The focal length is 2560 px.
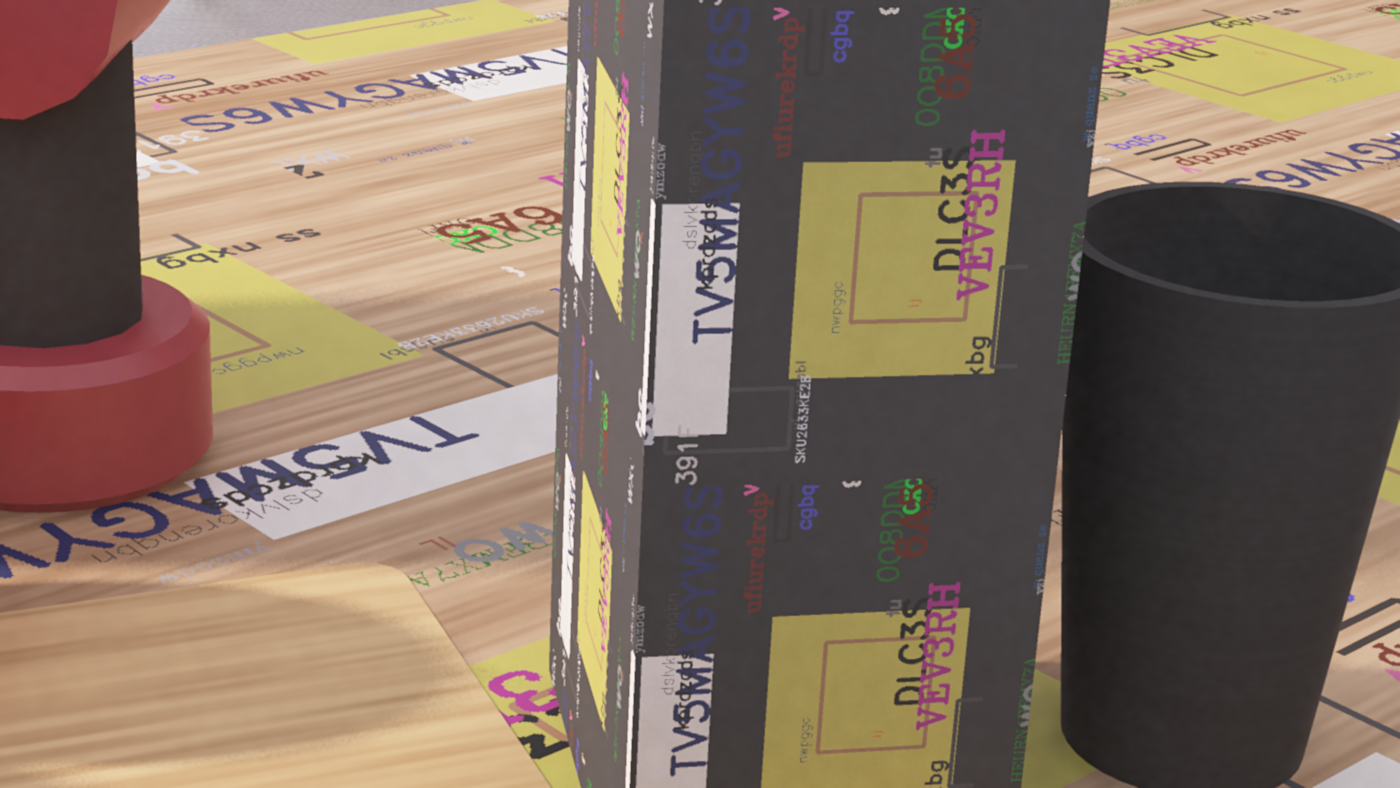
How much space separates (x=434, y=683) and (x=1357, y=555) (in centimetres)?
17.9

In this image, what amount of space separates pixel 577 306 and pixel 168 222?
1.052 feet

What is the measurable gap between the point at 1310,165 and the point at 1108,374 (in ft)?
1.41

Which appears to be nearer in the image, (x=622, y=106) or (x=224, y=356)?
(x=622, y=106)

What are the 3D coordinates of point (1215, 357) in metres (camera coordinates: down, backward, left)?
(-0.006, -0.438, -0.088)

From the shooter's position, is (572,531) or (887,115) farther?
(572,531)

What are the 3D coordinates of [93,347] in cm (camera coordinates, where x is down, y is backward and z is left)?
(-1.0, -56.7, 13.4)

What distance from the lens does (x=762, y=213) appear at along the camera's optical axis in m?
0.38

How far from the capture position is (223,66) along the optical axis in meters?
0.90

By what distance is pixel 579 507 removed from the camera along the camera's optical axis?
0.46 meters

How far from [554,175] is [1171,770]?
1.246 feet

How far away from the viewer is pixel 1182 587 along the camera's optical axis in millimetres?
461

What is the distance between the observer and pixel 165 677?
50.3 centimetres

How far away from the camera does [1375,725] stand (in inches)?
20.08

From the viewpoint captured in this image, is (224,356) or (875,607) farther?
(224,356)

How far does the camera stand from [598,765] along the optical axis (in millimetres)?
449

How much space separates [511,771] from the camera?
1.567ft
